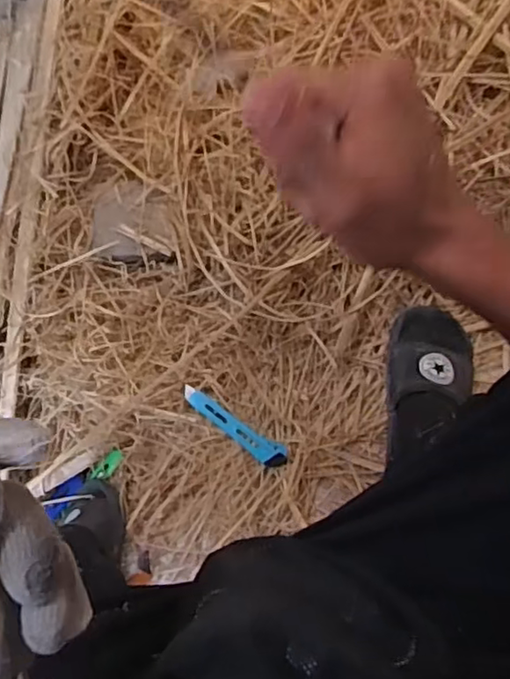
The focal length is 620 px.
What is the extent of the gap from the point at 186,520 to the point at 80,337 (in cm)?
27.7

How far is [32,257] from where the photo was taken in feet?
2.753

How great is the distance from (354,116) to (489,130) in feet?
1.966

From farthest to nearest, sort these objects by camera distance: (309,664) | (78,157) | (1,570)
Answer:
(78,157)
(309,664)
(1,570)

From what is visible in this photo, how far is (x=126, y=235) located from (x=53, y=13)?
1.139 ft

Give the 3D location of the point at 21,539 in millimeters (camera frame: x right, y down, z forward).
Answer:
(-102, 87, 258)

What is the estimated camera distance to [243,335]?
792 millimetres

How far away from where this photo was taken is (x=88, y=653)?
416 mm

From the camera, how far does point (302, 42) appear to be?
2.642 feet

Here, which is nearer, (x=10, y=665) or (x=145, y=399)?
(x=10, y=665)

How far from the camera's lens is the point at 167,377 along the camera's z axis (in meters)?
0.787

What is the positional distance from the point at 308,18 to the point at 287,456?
525 mm

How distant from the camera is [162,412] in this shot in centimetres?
78.9

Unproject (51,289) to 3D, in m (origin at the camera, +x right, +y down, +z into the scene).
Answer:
(-0.270, -0.065, 0.825)

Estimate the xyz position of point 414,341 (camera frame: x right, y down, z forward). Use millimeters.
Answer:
(192, 5, 777)

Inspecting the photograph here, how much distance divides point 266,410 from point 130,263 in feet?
0.864

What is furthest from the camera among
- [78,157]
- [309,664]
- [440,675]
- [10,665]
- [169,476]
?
[78,157]

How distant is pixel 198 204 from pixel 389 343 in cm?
29.8

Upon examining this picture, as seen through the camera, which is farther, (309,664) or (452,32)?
(452,32)

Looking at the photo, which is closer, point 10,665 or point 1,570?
point 1,570

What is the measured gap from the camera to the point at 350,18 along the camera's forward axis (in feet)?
2.629

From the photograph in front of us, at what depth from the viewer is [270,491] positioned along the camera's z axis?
779 millimetres

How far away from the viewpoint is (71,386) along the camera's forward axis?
802 millimetres
